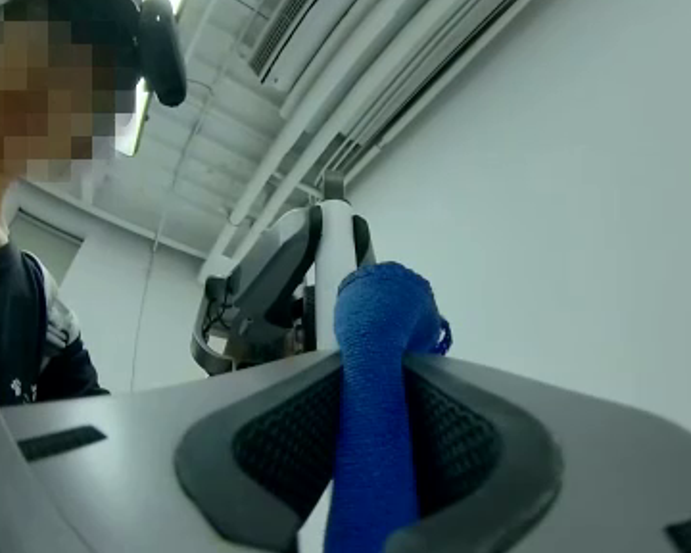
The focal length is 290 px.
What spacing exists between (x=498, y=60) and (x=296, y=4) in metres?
0.97

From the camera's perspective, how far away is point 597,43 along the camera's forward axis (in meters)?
0.56

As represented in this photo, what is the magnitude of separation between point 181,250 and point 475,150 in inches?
106.02

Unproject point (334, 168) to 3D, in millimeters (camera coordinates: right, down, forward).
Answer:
(-75, -667, 1708)

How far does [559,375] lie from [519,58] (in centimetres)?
119.1

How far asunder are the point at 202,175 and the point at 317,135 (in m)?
1.14

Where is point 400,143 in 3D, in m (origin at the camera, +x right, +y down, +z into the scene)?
(0.285, -0.705, 1.404)

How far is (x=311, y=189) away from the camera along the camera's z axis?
178.0cm

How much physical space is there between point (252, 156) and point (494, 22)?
1733 mm

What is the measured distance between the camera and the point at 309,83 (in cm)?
124.3

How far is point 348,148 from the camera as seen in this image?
5.218 feet

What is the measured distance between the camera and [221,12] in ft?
3.60

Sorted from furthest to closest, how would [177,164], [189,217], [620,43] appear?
[189,217] > [177,164] > [620,43]

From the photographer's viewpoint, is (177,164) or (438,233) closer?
(438,233)

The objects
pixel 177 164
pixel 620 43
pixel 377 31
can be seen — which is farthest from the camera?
pixel 177 164

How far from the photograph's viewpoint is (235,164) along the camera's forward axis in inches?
77.86

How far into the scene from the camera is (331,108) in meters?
1.36

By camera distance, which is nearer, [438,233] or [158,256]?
[438,233]

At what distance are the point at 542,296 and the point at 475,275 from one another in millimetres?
235

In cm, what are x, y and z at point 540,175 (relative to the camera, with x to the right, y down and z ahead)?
(60.1, -29.0, 73.2)

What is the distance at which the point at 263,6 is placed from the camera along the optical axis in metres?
1.09

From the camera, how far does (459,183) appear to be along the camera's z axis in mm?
1011

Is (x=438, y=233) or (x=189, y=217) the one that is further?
(x=189, y=217)
